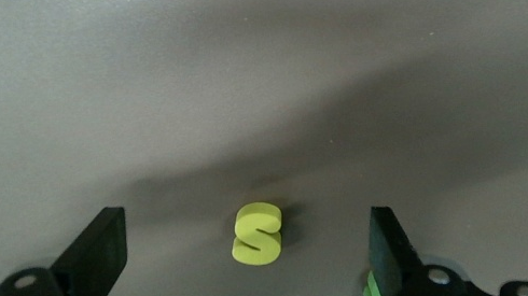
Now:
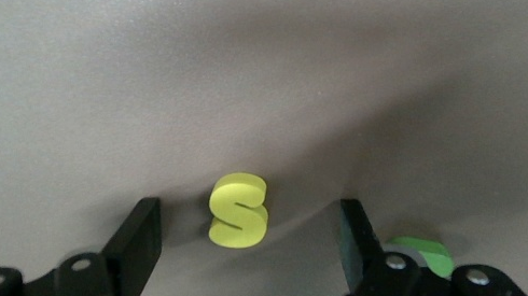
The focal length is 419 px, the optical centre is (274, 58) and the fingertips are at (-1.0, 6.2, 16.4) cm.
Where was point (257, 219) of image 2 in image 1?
[273, 243]
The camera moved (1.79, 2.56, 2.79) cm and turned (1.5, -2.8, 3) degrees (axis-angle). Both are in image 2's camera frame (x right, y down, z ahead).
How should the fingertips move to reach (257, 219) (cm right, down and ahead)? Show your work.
In image 1: (273, 243)
Lens distortion: small
Corrected for the turn = (273, 243) rotated by (-1.5, 2.8, -3) degrees = (304, 256)
Shift in x = 304 − 257 = 47 px
Pixels from centre = 304 − 274 = 30 px
Depth = (focal length × move right − pixels from centre × move ahead) ÷ shift = (419 × 1.79 − 30 × 2.79) ÷ 47 = (750.01 − 83.7) ÷ 47 = 666.31 ÷ 47 = 14.2 cm
Right of the camera = (x − centre x) × depth ÷ focal length = (257 − 274) × 14.2 ÷ 419 = -0.6 cm
Down from the camera = (y − centre y) × depth ÷ focal length = (219 − 58) × 14.2 ÷ 419 = 5.5 cm
From the fingertips = (right, down, depth) − fingertips = (-0.6, 5.5, 14.2) − (-1.0, 6.2, 16.4) = (0.4, -0.7, -2.2) cm
Is that point where the fingertips would close? yes
